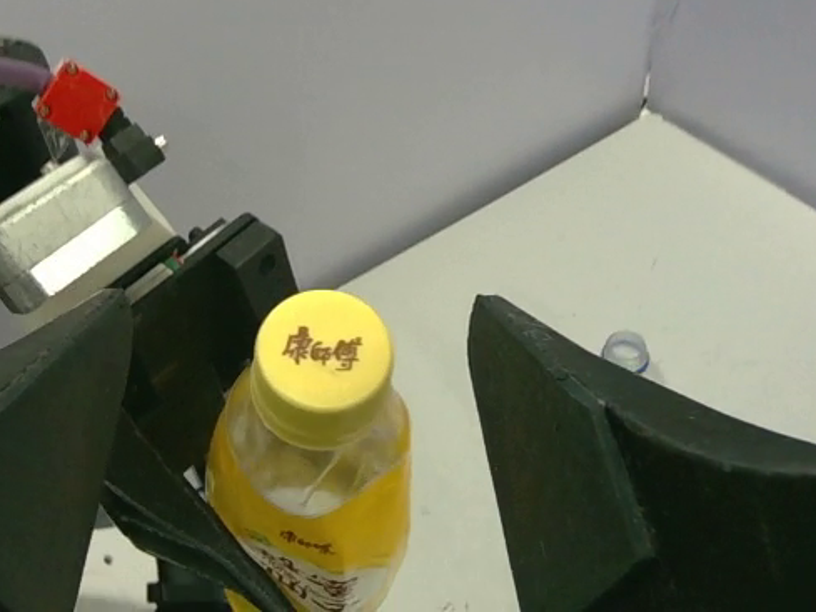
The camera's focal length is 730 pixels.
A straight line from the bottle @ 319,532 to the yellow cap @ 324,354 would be 2.6 inches long.
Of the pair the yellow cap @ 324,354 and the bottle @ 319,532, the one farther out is the bottle.
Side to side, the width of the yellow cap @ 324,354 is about 1.2 inches.
